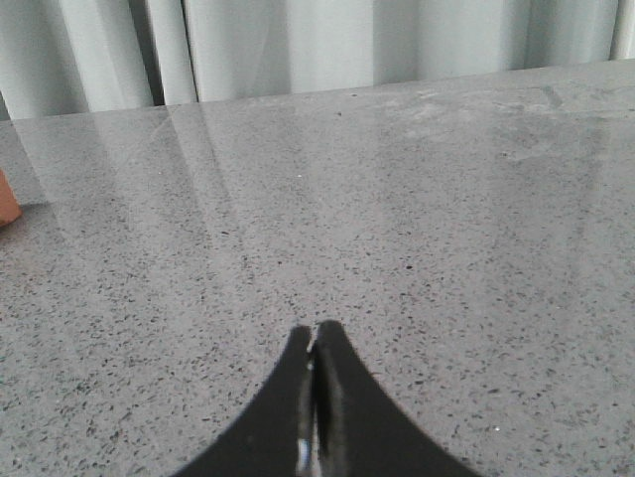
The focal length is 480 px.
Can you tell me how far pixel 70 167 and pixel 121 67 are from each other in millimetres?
194

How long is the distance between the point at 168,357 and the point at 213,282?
0.203 feet

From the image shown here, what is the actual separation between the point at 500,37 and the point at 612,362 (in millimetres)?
524

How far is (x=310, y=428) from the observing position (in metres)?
0.078

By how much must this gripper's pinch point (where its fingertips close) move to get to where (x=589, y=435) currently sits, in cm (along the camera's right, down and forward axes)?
(9.7, 4.3, 6.0)

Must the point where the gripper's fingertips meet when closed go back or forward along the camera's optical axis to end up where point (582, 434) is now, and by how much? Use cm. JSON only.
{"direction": "forward", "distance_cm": 6.1}

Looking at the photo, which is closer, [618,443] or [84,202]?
[618,443]

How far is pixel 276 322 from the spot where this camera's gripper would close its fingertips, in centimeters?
13.7

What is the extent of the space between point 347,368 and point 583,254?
23.0 centimetres

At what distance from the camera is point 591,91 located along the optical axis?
0.524m

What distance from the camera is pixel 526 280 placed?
0.848 ft

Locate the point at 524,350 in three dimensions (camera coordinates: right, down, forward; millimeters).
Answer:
(90, 54, 216)

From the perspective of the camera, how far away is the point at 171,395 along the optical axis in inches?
8.49

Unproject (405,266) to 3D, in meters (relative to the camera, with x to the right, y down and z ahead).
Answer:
(0.049, 0.022, 0.281)

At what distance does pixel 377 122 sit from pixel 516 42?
0.254 metres

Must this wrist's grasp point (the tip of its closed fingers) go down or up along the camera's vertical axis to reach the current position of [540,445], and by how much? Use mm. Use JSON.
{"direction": "down", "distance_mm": 46}

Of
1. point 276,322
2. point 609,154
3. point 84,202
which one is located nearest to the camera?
point 276,322

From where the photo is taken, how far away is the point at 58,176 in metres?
0.493

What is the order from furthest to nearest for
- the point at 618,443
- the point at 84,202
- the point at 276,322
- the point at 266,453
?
1. the point at 84,202
2. the point at 276,322
3. the point at 618,443
4. the point at 266,453

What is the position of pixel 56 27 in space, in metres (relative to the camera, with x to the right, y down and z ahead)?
(-0.342, -0.258, 0.631)

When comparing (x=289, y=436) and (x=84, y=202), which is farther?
(x=84, y=202)

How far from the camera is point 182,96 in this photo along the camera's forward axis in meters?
0.667

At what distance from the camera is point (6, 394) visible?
0.229 m

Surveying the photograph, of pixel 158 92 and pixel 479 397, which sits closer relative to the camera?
pixel 479 397

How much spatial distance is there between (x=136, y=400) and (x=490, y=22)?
0.598 metres

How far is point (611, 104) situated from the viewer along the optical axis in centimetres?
48.2

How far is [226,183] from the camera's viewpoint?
0.426 m
